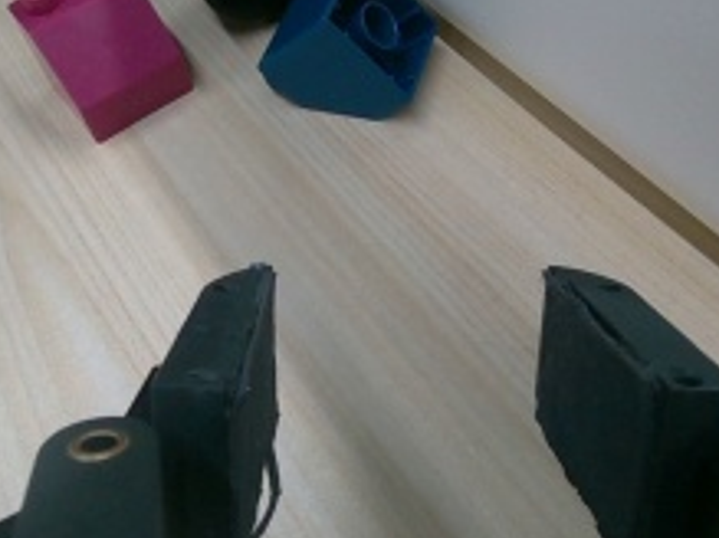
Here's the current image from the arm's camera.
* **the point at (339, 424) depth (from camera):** 15 centimetres
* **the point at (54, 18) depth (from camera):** 18 centimetres
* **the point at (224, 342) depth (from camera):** 8 centimetres
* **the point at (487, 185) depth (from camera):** 18 centimetres
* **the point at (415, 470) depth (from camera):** 14 centimetres
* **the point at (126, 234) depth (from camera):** 18 centimetres
